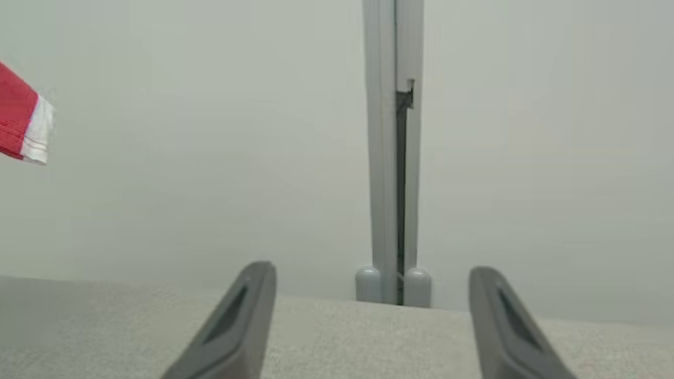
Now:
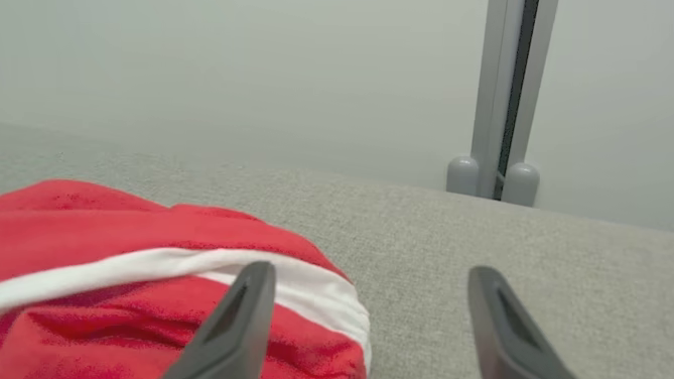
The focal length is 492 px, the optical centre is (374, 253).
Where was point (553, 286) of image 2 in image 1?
[407, 365]
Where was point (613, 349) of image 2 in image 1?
out of view
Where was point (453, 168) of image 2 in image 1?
[360, 277]
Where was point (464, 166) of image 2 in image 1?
[369, 275]
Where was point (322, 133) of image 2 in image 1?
[245, 256]
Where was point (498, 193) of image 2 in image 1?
[400, 294]
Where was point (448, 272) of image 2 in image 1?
[330, 362]
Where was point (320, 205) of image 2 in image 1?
hidden
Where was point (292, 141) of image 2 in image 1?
[218, 265]
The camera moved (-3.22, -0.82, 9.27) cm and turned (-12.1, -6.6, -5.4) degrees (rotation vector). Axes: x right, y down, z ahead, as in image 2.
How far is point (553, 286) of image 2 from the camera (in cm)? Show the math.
Same point in image 1: (407, 365)
Lens distortion: small
Corrected for the turn = (407, 365) rotated by (12.1, 6.6, 5.4) degrees = (457, 265)
Shift in x = 457 − 553 = -96 px
Pixels from centre = 457 − 374 = 83 px
Depth = (focal length × move right − pixels from centre × move ahead) / shift = (492 × (-3.22) − 83 × 9.27) / (-96) = (-1584.24 − 769.41) / (-96) = -2353.65 / (-96) = 24.5 cm
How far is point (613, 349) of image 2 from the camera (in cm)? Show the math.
Same point in image 1: out of view, so can't triangulate
Estimated depth ≈ 21.2 cm
